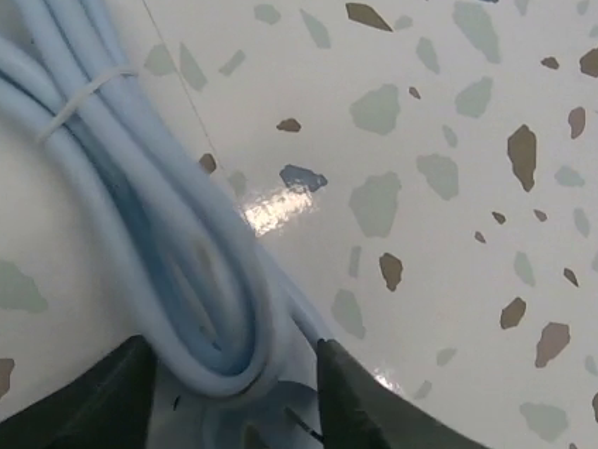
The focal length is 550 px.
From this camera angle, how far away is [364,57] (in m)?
0.20

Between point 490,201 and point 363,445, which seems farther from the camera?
point 490,201

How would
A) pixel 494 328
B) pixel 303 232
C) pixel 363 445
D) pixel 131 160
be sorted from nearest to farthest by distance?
pixel 363 445, pixel 131 160, pixel 303 232, pixel 494 328

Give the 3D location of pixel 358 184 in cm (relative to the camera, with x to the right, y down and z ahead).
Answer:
(2.0, -1.3, 18.7)

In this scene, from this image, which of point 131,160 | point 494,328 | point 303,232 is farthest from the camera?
point 494,328

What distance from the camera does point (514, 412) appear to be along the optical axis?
0.647 ft

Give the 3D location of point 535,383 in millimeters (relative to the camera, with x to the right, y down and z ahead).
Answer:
(86, 58, 203)

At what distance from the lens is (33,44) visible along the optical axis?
6.06 inches

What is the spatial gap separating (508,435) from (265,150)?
131 mm

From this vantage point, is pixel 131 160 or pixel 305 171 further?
pixel 305 171

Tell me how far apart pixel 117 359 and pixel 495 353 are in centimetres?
13.7

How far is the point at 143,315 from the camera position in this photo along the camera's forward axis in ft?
0.45

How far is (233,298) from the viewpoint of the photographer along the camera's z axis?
0.14 m

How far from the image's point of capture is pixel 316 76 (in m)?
0.19

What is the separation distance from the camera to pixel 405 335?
0.18 meters

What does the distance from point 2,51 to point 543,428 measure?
214 millimetres

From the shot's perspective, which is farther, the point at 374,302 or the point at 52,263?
the point at 374,302

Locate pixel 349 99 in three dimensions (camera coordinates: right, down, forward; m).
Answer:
(0.017, -0.042, 0.190)

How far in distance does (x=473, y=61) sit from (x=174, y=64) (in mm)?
112

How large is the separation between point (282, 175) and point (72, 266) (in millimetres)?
70

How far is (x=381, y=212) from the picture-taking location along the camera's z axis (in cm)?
18.9

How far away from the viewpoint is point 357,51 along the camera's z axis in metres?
0.19

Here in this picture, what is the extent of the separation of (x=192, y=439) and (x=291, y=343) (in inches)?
1.58
